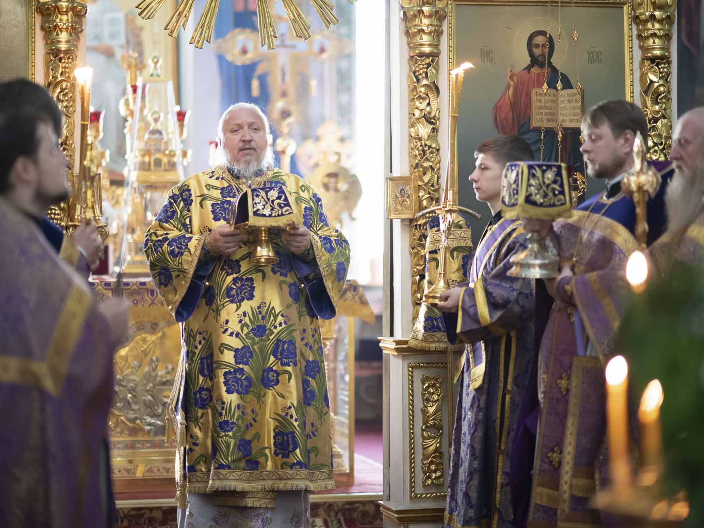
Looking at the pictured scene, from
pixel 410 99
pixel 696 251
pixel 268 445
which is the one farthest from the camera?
pixel 410 99

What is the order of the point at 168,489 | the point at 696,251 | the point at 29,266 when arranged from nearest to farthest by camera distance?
the point at 29,266
the point at 696,251
the point at 168,489

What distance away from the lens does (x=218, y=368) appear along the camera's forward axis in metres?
4.57

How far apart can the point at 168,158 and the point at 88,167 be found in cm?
397

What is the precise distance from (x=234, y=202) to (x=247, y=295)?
49 cm

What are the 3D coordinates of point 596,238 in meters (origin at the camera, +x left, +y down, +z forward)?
(-0.95, -0.10, 3.78)

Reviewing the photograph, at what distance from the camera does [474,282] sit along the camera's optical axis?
4.54 m

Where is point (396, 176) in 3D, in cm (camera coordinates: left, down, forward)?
(-25, -49, 540)

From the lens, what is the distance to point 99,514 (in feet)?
8.03

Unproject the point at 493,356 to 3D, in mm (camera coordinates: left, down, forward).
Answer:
(-659, 429, 4544)

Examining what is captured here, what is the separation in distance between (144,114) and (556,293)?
4.99m

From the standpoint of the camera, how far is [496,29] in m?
5.49

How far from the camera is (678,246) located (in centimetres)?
326

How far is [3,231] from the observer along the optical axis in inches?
90.9

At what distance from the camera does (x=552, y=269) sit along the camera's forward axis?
3679 mm

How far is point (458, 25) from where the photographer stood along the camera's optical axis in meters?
5.46

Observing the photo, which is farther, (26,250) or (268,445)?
(268,445)

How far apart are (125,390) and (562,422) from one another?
3.96 metres

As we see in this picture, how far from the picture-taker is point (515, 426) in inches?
170

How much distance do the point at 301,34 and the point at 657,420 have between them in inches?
182

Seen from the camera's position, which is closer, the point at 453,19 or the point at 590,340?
the point at 590,340

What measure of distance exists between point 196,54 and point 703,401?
959 cm
